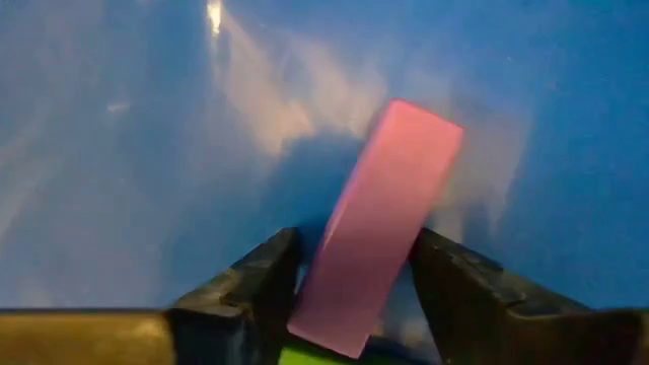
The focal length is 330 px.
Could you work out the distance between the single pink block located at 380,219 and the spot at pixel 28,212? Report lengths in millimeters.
about 114 millimeters
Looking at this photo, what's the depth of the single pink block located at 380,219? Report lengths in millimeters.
about 97 millimeters
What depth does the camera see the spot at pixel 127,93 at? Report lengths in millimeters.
about 104 millimeters
